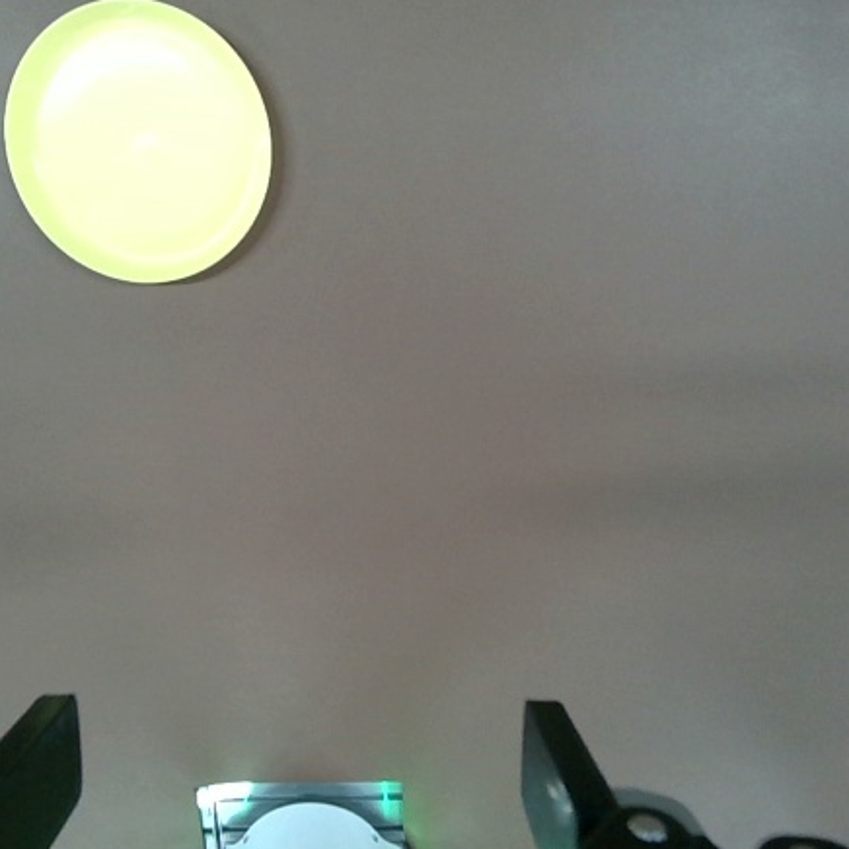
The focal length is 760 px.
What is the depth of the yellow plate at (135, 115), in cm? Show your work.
Actual size ≈ 18.4 cm
Edge pixels: (4, 140), (269, 140)
Size in the image = 269 - 4 = 265 px
Distance from the camera = focal length * actual size / size in the image = 760 * 18.4 / 265 = 52.8 cm
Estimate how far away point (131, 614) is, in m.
0.657
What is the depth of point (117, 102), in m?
0.520
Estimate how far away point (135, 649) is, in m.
0.668
